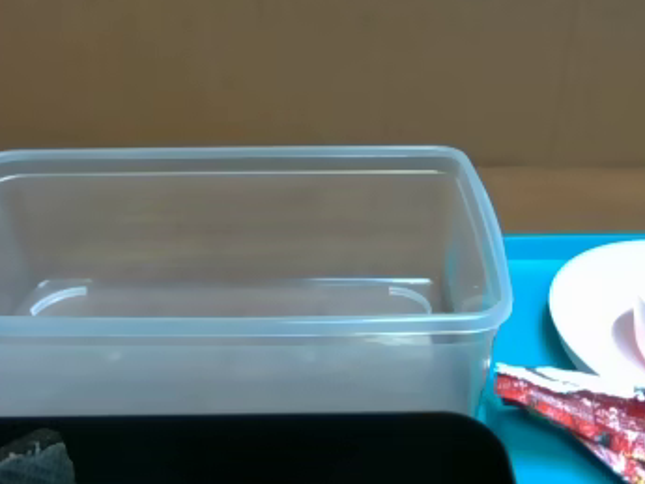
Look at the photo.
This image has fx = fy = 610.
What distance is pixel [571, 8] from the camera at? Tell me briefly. Maybe 52 centimeters.
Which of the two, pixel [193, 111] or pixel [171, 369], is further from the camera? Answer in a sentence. Pixel [193, 111] sits farther back.
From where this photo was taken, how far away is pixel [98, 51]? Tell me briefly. Close to 59 centimeters.
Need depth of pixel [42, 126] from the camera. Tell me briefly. Approximately 64 centimeters.
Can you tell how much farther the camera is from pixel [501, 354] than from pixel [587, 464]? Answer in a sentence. That's about 7 centimeters.
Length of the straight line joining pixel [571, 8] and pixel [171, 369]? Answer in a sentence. It's about 46 centimeters.
